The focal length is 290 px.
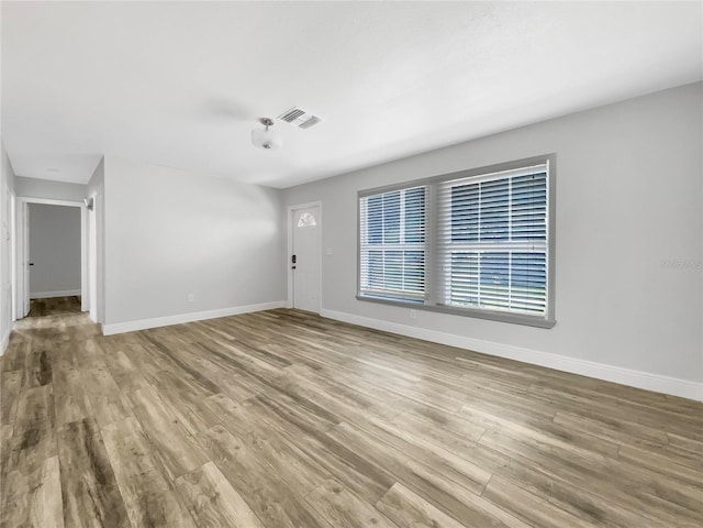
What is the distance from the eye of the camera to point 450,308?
3570mm

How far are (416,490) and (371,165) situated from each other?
13.1 ft

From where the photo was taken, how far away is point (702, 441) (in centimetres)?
176

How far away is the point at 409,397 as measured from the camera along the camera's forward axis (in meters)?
2.32

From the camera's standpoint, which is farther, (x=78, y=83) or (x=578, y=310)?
(x=578, y=310)

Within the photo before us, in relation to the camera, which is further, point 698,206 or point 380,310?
point 380,310

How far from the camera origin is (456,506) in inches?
51.8

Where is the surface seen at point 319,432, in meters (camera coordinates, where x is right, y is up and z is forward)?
(-0.21, -1.09, 1.86)

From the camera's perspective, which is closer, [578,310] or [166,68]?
[166,68]

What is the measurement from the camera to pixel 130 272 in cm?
421

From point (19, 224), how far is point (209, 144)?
422 centimetres

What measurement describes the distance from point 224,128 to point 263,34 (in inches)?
61.3

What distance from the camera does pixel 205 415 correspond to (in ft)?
6.75

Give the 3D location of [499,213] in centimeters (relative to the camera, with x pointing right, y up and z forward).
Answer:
(164, 55, 319)

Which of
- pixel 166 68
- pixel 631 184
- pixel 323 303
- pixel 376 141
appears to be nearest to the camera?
pixel 166 68

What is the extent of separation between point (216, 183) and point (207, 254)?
1.28 metres

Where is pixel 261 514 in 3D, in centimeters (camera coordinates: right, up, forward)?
(-39, -110, 127)

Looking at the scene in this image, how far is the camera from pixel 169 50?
1.88m

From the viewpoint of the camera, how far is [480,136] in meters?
3.28

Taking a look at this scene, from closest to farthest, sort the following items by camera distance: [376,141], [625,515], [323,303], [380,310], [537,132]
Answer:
[625,515]
[537,132]
[376,141]
[380,310]
[323,303]

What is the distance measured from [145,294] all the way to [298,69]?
4006 mm

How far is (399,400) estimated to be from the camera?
2271 mm

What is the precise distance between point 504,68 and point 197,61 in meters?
2.17
